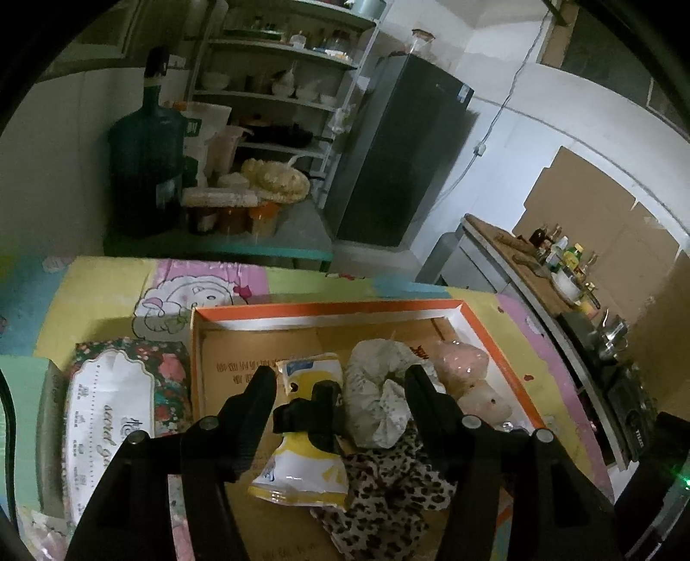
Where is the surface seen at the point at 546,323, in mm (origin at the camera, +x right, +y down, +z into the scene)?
(674, 77, 679)

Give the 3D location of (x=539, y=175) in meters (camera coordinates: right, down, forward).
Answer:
(1.151, -0.724, 1.087)

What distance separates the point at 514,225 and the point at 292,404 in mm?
1667

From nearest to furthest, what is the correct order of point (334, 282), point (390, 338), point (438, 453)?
point (438, 453)
point (390, 338)
point (334, 282)

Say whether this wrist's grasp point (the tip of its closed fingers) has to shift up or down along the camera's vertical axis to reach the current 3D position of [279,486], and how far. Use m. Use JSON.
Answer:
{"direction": "down", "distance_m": 0.068}

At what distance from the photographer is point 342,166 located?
6.037ft

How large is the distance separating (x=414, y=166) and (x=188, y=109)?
4.877ft

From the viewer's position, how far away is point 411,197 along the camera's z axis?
1.881m

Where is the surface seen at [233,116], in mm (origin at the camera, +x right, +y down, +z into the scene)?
(-740, -1260, 1381)

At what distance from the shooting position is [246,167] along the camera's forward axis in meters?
1.131

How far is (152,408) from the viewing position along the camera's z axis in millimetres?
97

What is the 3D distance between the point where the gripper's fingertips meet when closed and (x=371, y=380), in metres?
0.069

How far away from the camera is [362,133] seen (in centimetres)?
155.0

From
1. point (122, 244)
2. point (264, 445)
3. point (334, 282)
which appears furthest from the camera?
point (122, 244)

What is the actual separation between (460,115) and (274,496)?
2.046 meters

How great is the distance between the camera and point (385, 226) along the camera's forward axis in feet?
6.655

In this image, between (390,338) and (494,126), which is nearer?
(390,338)

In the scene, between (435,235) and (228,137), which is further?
(435,235)

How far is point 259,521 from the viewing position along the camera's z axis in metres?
0.112

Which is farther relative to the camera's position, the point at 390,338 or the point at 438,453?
the point at 390,338

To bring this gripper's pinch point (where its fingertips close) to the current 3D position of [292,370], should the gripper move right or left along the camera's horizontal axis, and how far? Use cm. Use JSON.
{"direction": "left", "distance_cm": 3.5}

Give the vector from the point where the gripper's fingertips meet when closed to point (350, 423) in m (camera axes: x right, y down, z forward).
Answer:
(0.006, 0.051, 0.039)

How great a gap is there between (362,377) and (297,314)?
0.075m

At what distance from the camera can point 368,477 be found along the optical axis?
136 millimetres

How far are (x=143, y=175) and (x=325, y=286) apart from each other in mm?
703

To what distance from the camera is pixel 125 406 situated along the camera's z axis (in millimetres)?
89

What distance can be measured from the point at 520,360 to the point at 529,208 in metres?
1.346
